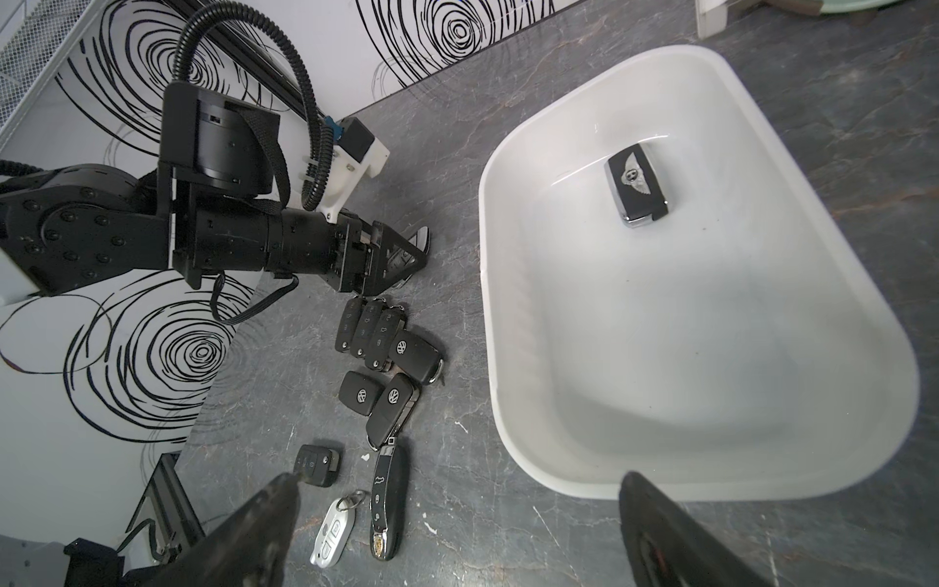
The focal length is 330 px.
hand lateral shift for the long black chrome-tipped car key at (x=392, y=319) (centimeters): left by 7.4
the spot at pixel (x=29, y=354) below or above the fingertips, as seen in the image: above
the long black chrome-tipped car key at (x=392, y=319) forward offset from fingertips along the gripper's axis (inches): 9.5
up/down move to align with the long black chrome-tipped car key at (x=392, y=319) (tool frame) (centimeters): down by 9.4
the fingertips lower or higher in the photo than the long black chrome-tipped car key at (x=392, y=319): lower
